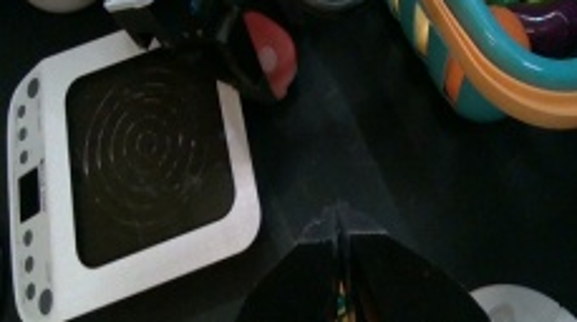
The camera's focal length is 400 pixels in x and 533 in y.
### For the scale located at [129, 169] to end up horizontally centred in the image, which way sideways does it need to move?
right

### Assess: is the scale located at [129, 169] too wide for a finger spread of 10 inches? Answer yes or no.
No

